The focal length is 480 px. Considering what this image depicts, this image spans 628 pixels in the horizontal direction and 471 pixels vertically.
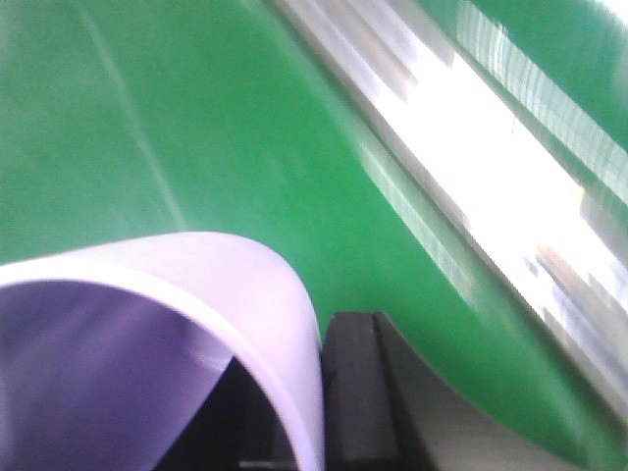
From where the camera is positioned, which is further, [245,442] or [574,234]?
[574,234]

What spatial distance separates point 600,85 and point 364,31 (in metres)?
0.157

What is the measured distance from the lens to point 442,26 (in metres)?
0.337

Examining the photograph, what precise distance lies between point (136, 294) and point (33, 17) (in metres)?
0.333

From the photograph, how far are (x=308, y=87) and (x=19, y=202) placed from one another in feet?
0.670

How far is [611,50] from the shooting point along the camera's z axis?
32.0 centimetres

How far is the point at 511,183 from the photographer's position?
29.8cm

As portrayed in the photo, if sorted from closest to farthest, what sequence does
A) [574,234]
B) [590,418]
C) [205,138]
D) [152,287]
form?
[152,287]
[590,418]
[574,234]
[205,138]

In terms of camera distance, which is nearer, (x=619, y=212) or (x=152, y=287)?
(x=152, y=287)

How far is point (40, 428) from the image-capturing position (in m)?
0.102

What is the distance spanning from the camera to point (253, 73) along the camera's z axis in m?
0.337

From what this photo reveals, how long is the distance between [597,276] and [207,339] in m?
0.232

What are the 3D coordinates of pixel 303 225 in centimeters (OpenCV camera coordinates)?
(-0.5, 0.4, 30.0)

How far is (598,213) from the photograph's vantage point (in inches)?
11.34

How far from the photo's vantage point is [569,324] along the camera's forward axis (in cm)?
27.0

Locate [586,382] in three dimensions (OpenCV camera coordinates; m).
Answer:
(0.146, 0.087, 0.260)

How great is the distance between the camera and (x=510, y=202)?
0.964 feet

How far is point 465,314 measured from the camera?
276mm

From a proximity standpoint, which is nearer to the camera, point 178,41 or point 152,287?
point 152,287

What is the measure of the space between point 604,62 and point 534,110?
2.32 inches

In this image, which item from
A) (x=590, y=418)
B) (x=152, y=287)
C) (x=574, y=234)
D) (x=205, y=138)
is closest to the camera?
(x=152, y=287)

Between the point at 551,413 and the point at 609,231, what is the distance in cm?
11.0

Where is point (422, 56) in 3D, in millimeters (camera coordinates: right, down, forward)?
(75, -111, 331)
